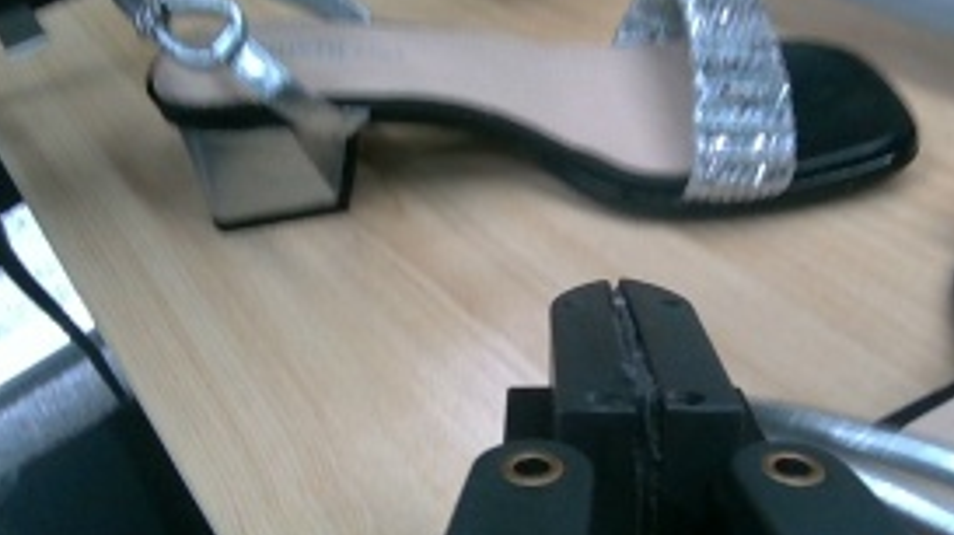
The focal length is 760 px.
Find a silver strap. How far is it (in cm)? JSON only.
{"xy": [697, 8], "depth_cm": 23.5}
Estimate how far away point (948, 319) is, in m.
0.203
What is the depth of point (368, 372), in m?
0.216
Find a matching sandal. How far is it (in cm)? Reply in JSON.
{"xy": [707, 117], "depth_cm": 22.0}
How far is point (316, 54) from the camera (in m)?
0.242
